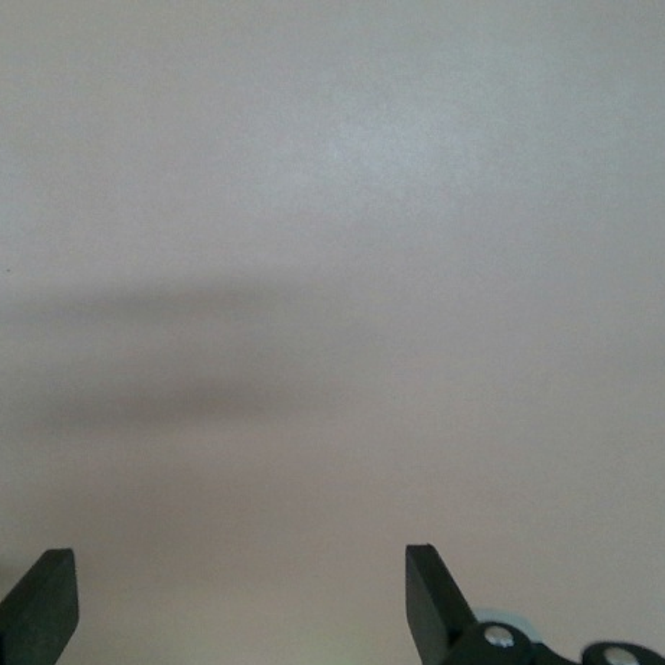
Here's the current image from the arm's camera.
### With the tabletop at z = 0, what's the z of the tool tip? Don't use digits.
fifteen inches

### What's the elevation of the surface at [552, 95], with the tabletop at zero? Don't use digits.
zero inches

